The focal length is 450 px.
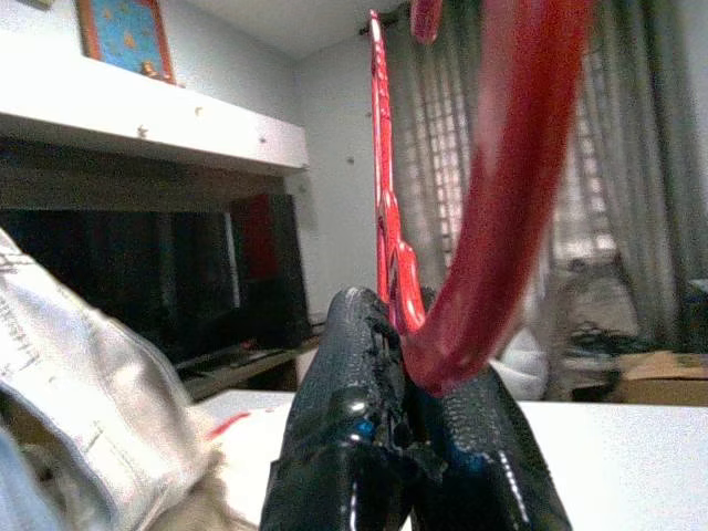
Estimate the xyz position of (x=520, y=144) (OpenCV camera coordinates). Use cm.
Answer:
(1.6, -1.2, 4.4)

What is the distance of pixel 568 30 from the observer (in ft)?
0.138

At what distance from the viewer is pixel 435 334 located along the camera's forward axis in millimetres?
60

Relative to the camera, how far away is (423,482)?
0.060 meters

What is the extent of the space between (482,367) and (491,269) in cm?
1.7

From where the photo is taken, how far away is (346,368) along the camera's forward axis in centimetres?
6.4

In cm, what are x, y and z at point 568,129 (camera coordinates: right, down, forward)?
(2.1, -1.3, 4.4)

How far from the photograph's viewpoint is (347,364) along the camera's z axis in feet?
0.214

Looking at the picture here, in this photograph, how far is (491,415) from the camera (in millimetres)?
62

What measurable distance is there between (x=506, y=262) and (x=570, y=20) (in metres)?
0.024

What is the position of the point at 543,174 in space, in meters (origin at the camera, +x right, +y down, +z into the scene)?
(0.019, -0.009, 0.045)

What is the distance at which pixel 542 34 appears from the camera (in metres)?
0.042

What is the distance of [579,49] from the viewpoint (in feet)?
0.142

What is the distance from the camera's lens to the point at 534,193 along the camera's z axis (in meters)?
0.045
